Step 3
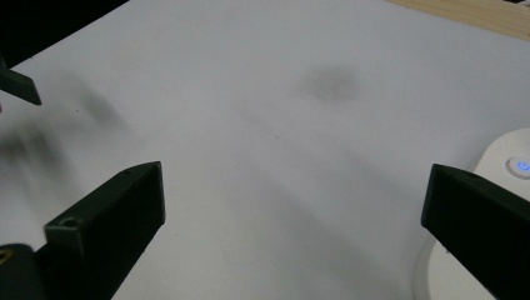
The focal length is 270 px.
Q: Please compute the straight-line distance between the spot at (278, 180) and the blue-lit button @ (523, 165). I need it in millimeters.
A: About 172 millimeters.
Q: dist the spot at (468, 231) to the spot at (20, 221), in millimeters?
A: approx 358 millimeters
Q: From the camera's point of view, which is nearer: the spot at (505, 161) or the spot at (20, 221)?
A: The spot at (505, 161) is nearer.
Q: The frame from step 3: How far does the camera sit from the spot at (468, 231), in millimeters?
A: Roughly 75 millimeters.
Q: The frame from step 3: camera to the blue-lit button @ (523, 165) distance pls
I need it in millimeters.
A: I'd say 180 millimeters.
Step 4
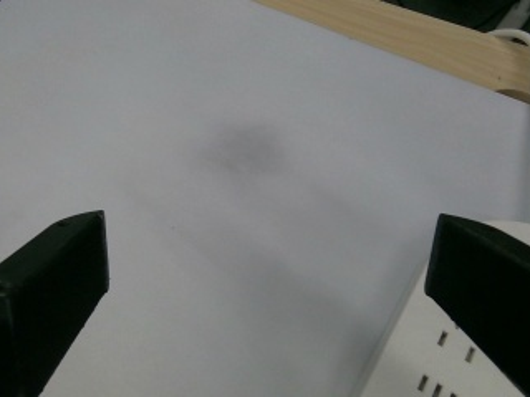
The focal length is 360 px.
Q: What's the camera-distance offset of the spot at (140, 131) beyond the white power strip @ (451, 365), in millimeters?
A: The spot at (140, 131) sits 127 millimeters further back.
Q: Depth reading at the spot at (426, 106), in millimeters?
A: Approximately 302 millimeters.
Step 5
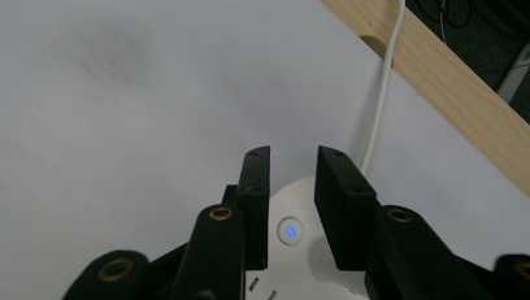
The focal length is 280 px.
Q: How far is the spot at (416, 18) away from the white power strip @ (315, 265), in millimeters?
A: That's roughly 275 millimeters.
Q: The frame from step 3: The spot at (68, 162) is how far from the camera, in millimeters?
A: Around 299 millimeters.
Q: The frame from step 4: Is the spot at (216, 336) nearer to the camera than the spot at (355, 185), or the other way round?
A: Pretty sure it's the spot at (216, 336).
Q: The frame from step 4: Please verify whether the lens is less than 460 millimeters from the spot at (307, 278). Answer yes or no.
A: Yes
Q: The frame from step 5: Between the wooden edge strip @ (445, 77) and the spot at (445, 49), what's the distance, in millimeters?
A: roughly 31 millimeters
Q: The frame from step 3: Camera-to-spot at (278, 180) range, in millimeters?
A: I'd say 242 millimeters.
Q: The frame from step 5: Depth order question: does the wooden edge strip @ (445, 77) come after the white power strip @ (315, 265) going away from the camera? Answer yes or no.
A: Yes
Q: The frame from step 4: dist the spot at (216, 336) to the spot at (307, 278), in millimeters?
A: About 67 millimeters.
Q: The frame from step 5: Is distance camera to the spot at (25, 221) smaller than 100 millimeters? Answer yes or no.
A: No
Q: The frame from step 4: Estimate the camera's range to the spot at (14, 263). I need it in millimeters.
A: The spot at (14, 263) sits about 62 millimeters away.
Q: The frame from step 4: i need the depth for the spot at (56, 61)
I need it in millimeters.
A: It's about 362 millimeters away.
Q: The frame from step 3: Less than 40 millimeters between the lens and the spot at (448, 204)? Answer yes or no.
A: No
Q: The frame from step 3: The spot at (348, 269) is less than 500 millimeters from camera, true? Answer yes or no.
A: Yes
